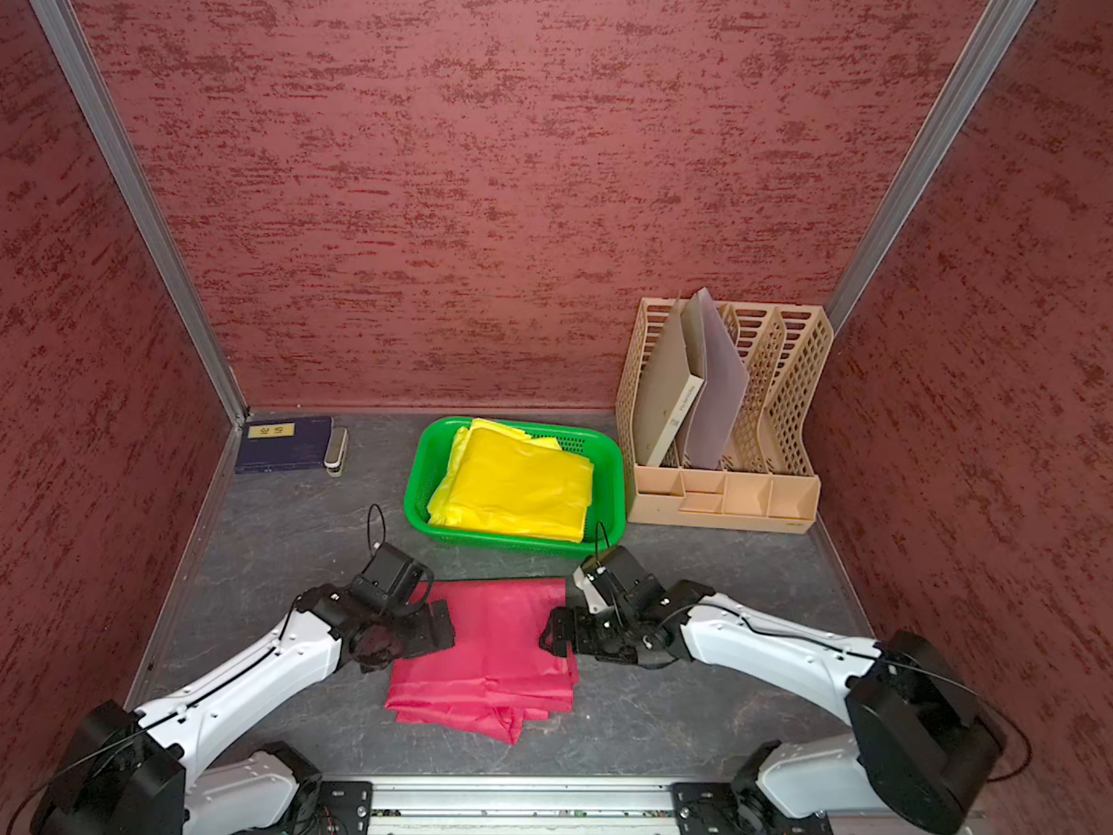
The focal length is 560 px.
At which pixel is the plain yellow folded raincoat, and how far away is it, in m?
(500, 478), 1.020 m
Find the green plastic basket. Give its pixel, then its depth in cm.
(590, 439), 106.5 cm
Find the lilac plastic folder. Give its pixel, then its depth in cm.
(724, 384), 95.0 cm
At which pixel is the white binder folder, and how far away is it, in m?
(661, 414), 0.967 m
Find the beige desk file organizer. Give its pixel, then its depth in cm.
(769, 481), 101.0 cm
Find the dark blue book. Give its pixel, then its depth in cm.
(285, 443), 116.9 cm
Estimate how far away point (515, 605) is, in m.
0.899
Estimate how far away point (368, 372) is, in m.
1.183
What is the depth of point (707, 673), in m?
0.882
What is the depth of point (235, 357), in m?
1.159
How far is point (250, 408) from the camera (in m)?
1.259
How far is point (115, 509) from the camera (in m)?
0.857
